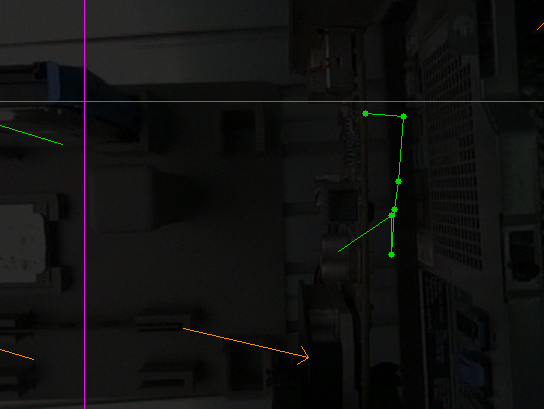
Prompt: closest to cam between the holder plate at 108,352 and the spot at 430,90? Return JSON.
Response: {"result": "spot at 430,90"}

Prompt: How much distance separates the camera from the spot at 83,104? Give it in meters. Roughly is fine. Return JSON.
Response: {"result_m": 0.26}

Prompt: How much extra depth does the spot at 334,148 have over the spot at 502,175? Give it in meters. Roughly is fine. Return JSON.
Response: {"result_m": 0.17}

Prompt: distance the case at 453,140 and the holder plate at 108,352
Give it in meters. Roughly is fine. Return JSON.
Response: {"result_m": 0.26}

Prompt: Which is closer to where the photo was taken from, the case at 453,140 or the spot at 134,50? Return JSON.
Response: {"result": "case at 453,140"}

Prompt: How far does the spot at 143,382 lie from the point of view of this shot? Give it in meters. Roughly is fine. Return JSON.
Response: {"result_m": 0.38}

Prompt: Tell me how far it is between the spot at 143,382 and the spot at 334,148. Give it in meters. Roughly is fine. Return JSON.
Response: {"result_m": 0.20}

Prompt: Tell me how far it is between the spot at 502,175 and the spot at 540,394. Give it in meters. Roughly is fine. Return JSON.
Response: {"result_m": 0.09}

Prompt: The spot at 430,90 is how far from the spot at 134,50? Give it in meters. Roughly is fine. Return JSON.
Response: {"result_m": 0.20}

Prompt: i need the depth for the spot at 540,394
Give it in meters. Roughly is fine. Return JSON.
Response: {"result_m": 0.23}

